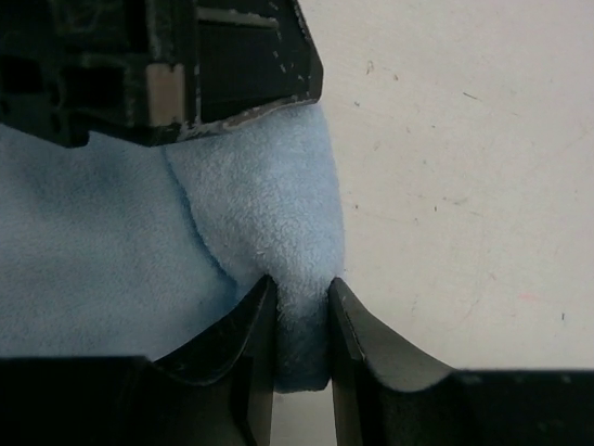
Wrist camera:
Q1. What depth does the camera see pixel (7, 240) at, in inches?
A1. About 5.7 in.

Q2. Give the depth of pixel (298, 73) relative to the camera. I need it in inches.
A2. Close to 5.3 in.

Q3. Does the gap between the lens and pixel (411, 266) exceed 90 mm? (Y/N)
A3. Y

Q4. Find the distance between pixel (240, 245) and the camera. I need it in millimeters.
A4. Depth: 149 mm.

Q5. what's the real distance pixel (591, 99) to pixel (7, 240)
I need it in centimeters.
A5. The distance is about 32.0 cm.

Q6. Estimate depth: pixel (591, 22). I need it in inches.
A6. It's about 10.6 in away.

